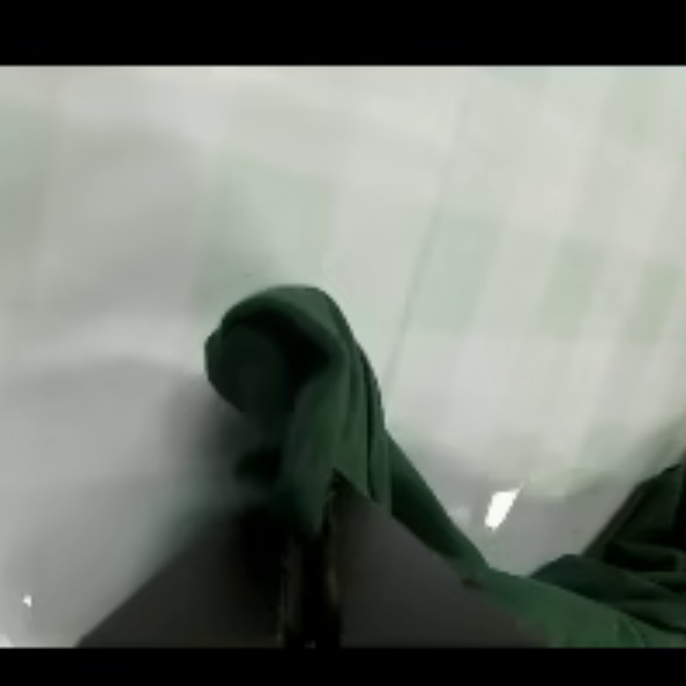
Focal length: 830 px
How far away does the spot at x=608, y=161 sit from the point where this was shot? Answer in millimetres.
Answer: 302 mm
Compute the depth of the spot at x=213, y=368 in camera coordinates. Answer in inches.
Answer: 8.0 in
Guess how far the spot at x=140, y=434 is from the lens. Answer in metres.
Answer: 0.197 m
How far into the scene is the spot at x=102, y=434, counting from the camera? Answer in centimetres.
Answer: 18.9 cm
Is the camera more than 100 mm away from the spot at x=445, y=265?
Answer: yes
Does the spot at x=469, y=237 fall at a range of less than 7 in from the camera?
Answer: no
